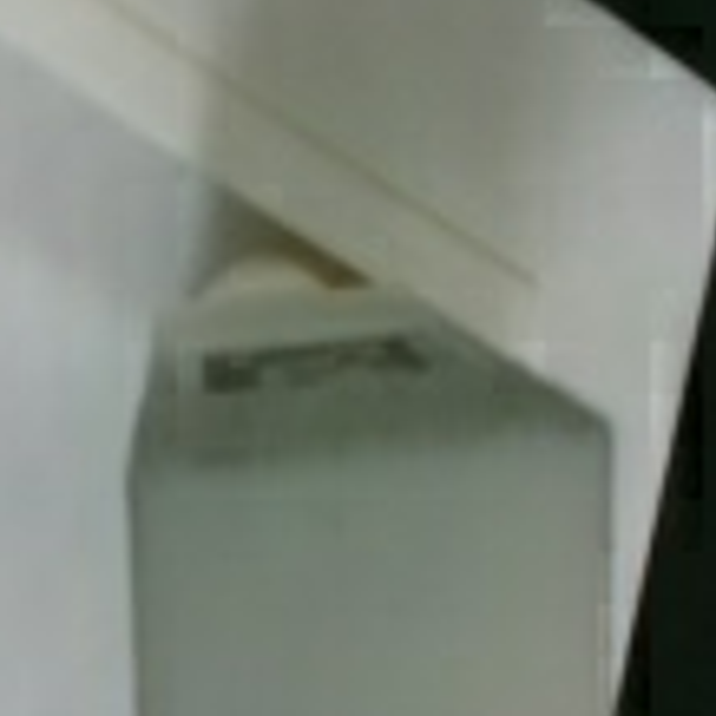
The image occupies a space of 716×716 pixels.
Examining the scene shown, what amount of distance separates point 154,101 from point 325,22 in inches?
0.82

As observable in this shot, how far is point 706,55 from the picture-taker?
15.8 cm

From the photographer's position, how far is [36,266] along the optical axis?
0.476 ft

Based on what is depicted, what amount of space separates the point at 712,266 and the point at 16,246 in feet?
0.335

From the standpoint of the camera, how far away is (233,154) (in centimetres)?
12.3

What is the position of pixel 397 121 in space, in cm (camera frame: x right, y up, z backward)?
(0.5, 1.6, -12.5)

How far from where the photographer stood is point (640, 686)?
162 millimetres

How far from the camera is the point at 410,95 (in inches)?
4.91

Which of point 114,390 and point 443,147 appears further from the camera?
point 114,390

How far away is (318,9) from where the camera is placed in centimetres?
12.3

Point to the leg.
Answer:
[371,666]

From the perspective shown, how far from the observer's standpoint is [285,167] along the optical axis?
0.123 meters

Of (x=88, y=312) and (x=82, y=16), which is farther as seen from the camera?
(x=88, y=312)

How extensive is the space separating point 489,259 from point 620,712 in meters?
0.057

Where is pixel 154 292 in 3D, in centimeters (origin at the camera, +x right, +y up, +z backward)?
(-2.9, 0.5, -14.7)

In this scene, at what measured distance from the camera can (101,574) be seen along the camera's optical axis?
148 mm

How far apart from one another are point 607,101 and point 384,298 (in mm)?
30
